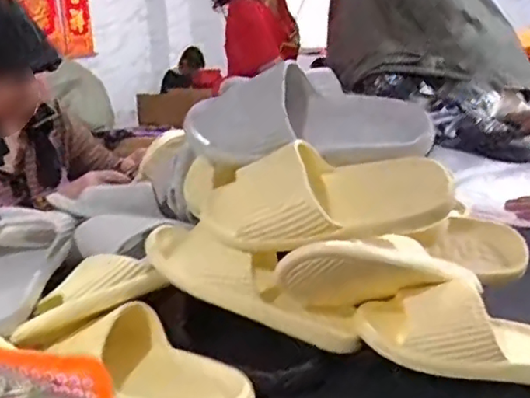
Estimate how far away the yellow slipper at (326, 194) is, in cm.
62.0
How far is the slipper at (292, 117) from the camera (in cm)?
68.1
